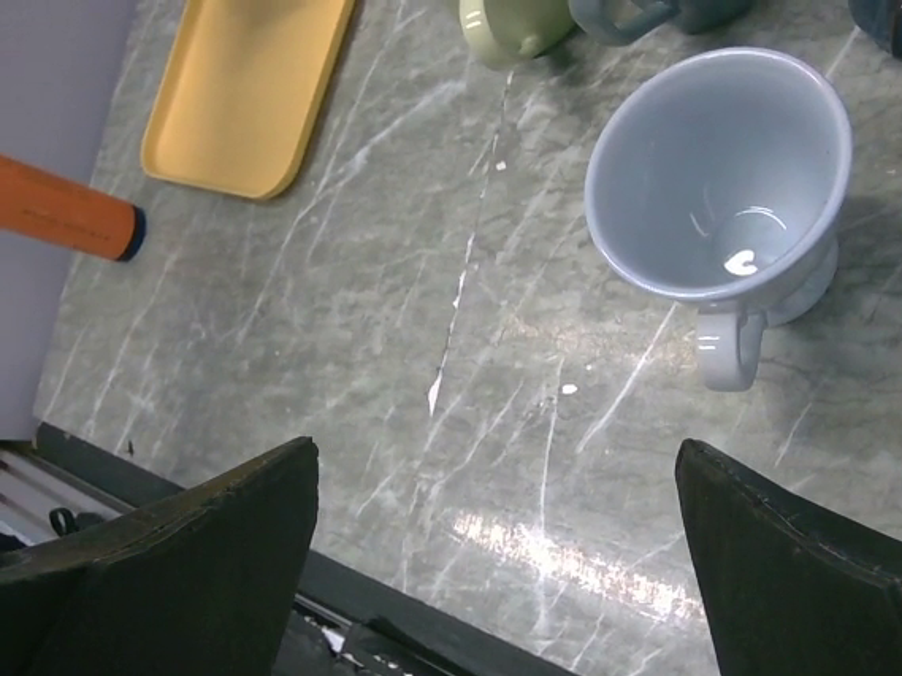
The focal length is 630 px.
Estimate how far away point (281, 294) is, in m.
0.452
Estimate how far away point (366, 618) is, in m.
0.371
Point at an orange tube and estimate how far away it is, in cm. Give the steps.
Pixel: (48, 207)
Edges: (54, 244), (76, 183)
Apparent size = √((76 - 54)² + (244 - 183)²) = 65 px
True size ≈ 5.5 cm
Distance = focal length × true size / apparent size = 630 × 5.5 / 65 = 53.3 cm
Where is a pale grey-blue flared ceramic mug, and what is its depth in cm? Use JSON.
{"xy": [717, 183], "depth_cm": 25.4}
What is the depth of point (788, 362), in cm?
27.1
